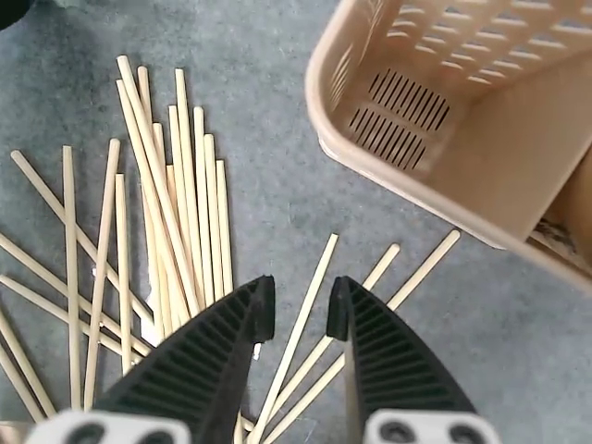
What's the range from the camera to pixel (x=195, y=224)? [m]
0.258 meters
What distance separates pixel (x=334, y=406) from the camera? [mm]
278 millimeters
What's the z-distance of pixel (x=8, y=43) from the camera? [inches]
9.9 inches
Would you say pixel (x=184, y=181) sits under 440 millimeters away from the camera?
Yes
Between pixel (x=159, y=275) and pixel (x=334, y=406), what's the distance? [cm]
14.3 centimeters
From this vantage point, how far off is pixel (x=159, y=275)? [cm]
26.2 centimeters
